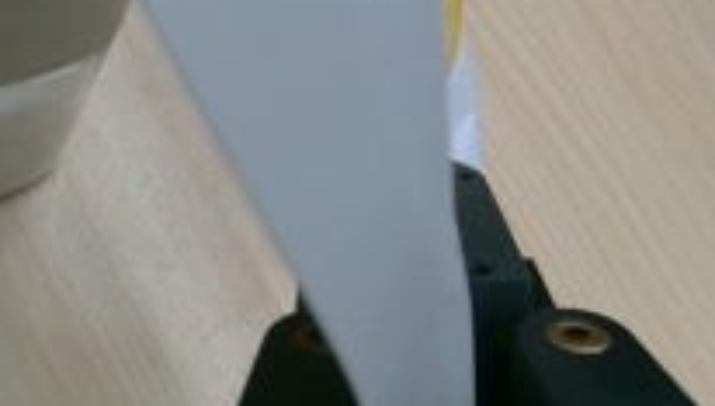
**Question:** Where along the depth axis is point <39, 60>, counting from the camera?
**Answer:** ~5.3 inches

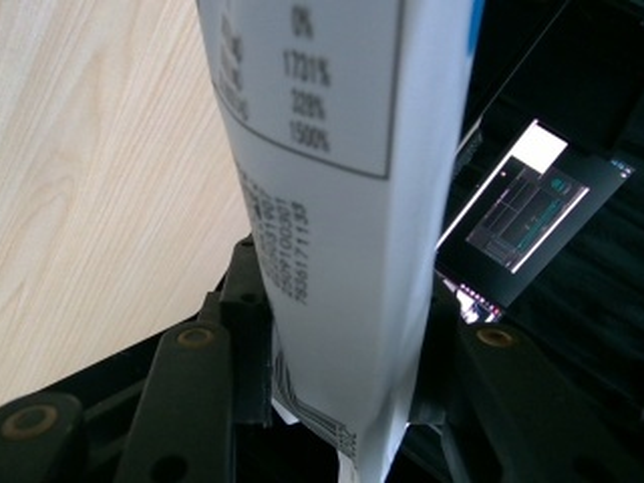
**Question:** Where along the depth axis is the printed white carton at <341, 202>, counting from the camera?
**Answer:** ~2.0 inches

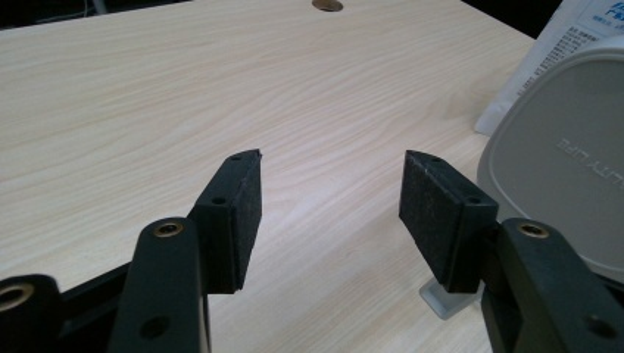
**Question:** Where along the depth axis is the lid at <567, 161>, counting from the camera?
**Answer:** ~4.5 inches

